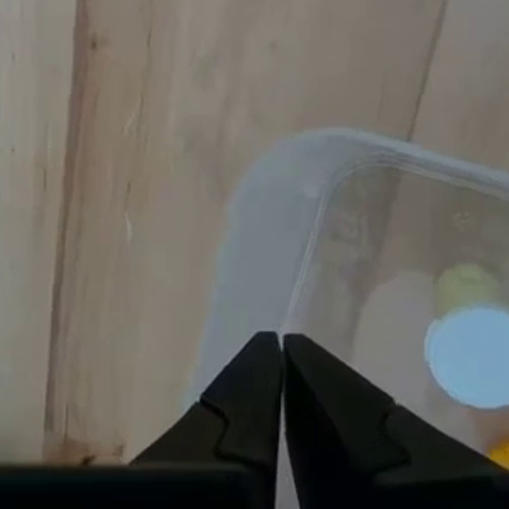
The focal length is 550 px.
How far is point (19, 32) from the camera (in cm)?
23.1
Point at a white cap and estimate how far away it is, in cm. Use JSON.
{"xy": [482, 345], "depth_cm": 14.0}
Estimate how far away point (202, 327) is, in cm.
23.9
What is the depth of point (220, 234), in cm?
22.5
